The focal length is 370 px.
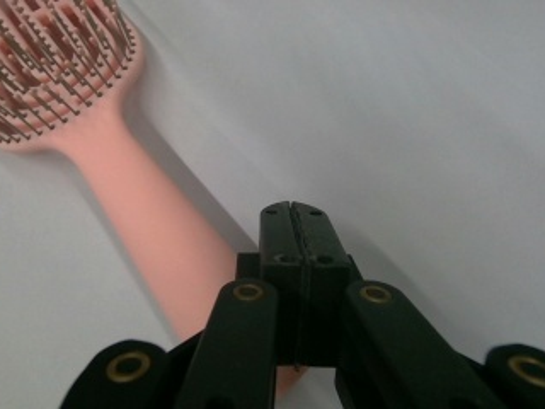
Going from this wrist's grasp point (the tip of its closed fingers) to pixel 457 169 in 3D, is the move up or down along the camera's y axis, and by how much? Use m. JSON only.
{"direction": "up", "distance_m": 0.019}

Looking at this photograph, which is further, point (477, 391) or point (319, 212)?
point (319, 212)

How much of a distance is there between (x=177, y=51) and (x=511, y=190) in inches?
5.43

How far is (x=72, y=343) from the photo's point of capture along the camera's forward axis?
0.393 feet

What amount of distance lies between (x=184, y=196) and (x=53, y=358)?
6.9 cm

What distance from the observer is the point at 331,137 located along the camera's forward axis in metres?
0.141

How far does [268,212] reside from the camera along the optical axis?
10.3 cm

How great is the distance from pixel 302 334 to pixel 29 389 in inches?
3.90

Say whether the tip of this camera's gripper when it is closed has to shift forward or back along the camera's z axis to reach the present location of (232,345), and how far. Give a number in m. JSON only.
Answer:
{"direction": "back", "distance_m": 0.055}

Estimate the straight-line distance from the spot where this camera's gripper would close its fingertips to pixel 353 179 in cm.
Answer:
3.8

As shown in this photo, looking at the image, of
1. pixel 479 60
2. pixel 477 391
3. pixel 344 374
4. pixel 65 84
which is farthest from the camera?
pixel 479 60

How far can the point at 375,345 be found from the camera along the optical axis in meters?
0.059

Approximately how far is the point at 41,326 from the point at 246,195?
83mm

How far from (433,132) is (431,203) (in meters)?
0.028

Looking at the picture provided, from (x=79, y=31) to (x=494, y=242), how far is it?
0.161m

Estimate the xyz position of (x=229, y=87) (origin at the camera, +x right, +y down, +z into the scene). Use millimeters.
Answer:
(-17, -46, 147)

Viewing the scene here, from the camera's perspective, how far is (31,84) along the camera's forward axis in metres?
0.118

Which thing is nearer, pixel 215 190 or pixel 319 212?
pixel 319 212

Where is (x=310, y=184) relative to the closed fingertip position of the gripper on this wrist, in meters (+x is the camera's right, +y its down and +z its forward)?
(0.011, -0.014, 0.023)

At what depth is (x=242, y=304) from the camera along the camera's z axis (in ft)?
0.223

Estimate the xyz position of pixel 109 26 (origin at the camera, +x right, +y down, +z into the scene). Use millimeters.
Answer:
(-59, -65, 131)

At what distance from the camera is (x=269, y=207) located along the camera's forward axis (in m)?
0.117

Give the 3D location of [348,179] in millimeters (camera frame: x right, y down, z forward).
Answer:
(27, -9, 136)

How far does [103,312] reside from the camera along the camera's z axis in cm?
12.3

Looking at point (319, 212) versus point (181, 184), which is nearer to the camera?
point (319, 212)

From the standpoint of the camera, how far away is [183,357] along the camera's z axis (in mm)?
63

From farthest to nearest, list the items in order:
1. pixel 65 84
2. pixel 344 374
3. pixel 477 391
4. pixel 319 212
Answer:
1. pixel 65 84
2. pixel 319 212
3. pixel 344 374
4. pixel 477 391
